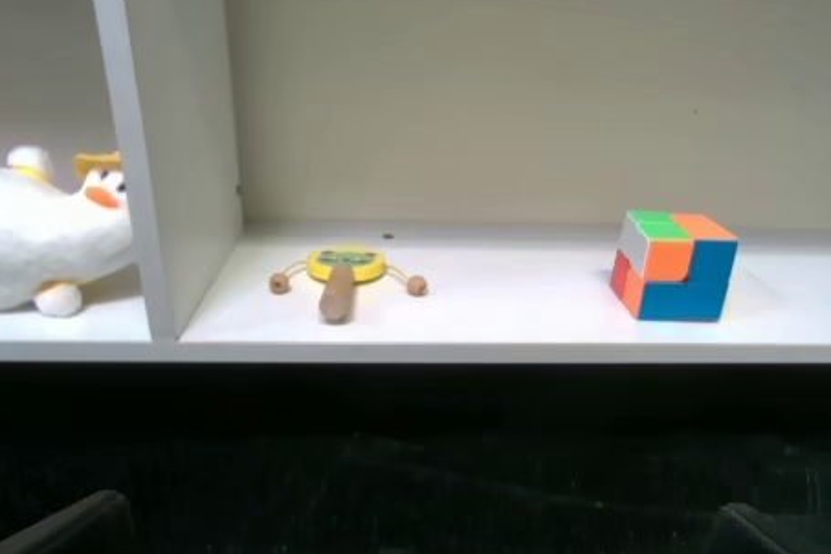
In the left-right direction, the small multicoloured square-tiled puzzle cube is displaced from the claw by 137 mm to the right.
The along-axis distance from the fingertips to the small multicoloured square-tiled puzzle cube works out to 239 mm.
